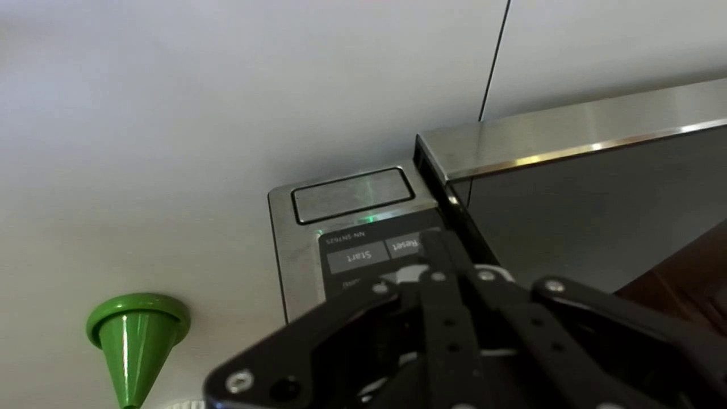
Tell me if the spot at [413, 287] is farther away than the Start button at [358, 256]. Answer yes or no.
no
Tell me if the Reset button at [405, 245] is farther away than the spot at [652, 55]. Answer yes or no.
no
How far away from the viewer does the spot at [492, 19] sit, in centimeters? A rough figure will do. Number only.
23
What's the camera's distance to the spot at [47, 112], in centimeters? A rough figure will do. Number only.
20
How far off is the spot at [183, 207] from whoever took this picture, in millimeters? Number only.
260
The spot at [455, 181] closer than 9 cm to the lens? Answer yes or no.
no
